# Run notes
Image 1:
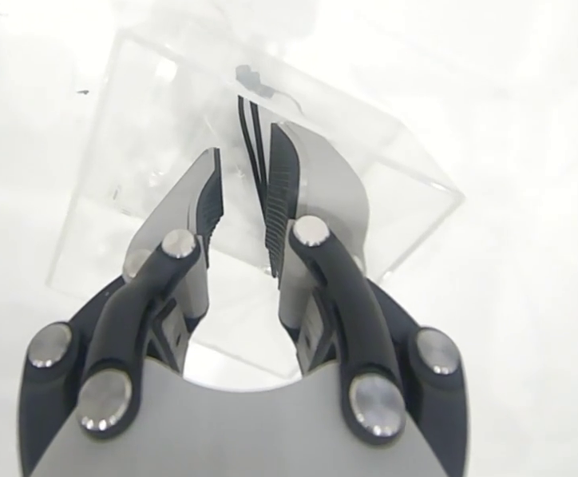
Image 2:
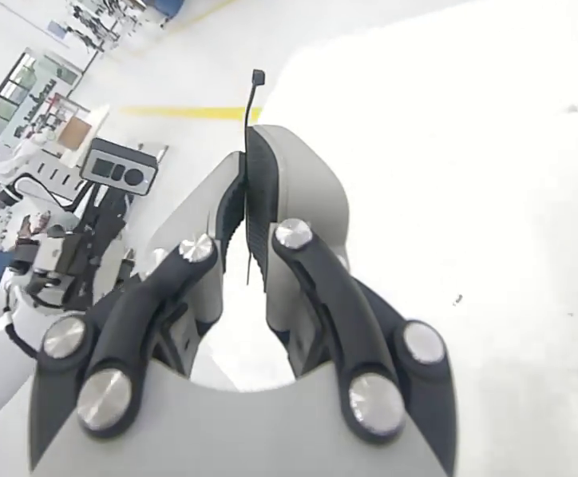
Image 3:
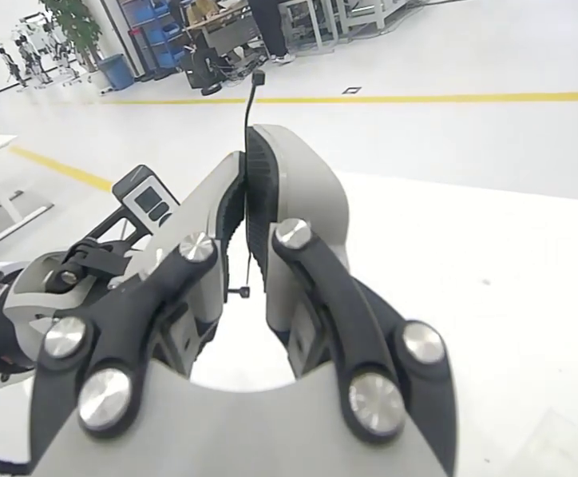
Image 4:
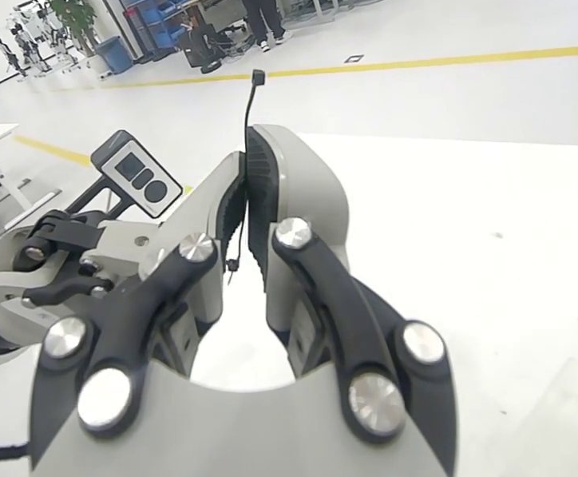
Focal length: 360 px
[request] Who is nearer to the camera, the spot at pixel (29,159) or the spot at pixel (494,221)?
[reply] spot at pixel (494,221)
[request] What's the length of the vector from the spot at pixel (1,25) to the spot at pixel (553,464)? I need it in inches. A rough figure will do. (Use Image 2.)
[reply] 301
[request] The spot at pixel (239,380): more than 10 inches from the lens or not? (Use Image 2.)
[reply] Yep
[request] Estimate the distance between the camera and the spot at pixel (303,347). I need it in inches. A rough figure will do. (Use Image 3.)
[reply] 4
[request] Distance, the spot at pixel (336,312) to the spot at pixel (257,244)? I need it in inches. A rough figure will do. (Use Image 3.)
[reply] 2
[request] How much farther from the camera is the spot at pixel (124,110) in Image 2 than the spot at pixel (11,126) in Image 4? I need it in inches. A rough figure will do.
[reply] 86
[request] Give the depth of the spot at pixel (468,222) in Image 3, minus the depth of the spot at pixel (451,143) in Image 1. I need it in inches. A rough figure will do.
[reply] 17
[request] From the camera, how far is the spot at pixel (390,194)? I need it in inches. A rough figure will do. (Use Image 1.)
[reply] 6
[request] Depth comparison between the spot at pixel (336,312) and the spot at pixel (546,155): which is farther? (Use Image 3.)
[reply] spot at pixel (546,155)
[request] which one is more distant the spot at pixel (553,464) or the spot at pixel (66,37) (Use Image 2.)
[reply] spot at pixel (66,37)
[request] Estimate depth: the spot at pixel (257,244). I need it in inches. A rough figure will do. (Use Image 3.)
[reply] 5
